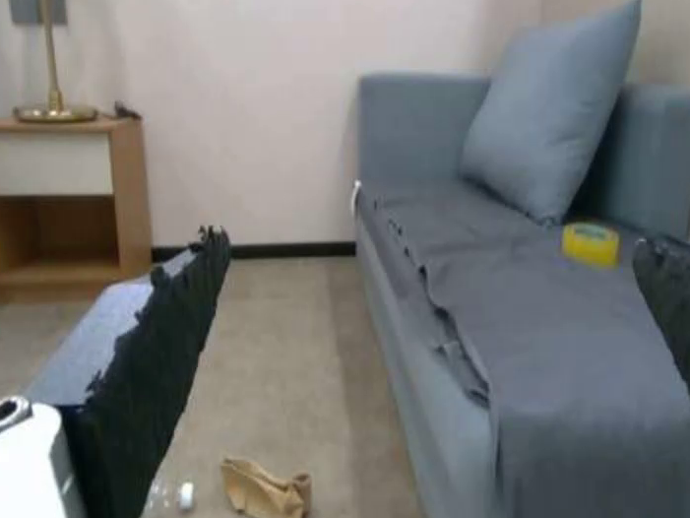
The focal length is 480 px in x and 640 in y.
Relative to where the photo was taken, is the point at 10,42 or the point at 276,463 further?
the point at 10,42

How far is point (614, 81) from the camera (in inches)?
46.23

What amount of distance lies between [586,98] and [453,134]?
64.4cm

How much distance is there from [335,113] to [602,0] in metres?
1.01

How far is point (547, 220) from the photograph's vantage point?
1.22m

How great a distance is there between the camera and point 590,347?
68.0cm

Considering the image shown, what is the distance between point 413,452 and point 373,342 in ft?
1.69

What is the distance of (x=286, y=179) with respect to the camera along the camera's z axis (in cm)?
197.5

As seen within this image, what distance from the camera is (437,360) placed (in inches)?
26.90

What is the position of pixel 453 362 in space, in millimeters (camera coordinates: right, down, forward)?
(150, 108, 652)

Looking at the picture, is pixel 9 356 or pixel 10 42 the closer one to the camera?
pixel 9 356

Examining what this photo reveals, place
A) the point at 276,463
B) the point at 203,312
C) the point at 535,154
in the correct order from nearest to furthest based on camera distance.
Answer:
the point at 203,312 < the point at 276,463 < the point at 535,154

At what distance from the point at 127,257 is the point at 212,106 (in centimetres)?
52.9

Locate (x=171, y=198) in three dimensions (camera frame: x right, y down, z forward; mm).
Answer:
(-674, -179, 1944)

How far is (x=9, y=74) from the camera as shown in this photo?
1803mm

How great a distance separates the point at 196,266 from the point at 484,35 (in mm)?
2042

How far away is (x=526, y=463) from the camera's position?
0.53m

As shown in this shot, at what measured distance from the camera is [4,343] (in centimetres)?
141.9

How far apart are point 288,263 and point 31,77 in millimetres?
1042

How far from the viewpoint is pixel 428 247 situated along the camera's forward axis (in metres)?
1.03

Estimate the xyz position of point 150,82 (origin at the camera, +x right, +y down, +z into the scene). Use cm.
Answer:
(-72.7, -50.0, 186.0)

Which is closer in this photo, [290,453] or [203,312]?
[203,312]

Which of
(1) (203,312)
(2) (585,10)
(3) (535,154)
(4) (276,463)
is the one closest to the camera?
(1) (203,312)
